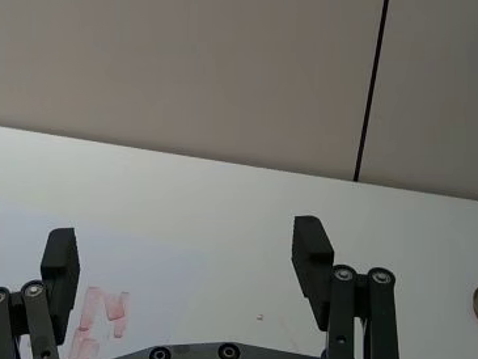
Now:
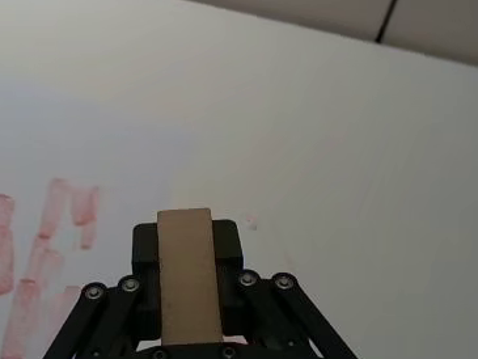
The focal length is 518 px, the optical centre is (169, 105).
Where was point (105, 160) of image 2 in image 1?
[132, 273]
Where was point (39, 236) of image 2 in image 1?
[79, 329]
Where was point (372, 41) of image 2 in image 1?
[350, 180]
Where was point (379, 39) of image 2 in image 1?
[356, 178]
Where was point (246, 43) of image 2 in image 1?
[244, 185]
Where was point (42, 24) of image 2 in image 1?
[76, 177]
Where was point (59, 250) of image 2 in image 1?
[96, 339]
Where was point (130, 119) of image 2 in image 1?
[151, 243]
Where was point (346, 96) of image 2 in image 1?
[330, 219]
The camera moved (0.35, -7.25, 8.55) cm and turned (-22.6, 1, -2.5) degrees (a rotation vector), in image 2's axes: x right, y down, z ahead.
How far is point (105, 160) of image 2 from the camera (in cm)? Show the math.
In image 1: (132, 273)
Lens distortion: small
Corrected for the turn = (132, 273) rotated by (22.6, -1, 2.5) degrees = (122, 61)
Shift in y = 61 − 160 = -99 px
Pixels from centre = 61 − 105 = -44 px
Depth = (focal length × move down − pixels from centre × move ahead) ÷ shift = (518 × (-7.25) − (-44) × 8.55) ÷ (-99) = (-3755.5 − (-376.2)) ÷ (-99) = -3379.3 ÷ (-99) = 34.1 cm
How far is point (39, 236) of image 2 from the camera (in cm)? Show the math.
In image 1: (79, 329)
Lens distortion: small
Corrected for the turn = (79, 329) rotated by (22.6, -1, 2.5) degrees = (73, 109)
Shift in y = 109 − 236 = -127 px
Pixels from centre = 109 − 105 = 4 px
Depth = (focal length × move down − pixels from centre × move ahead) ÷ shift = (518 × (-7.25) − 4 × 8.55) ÷ (-127) = (-3755.5 − 34.2) ÷ (-127) = -3789.7 ÷ (-127) = 29.8 cm
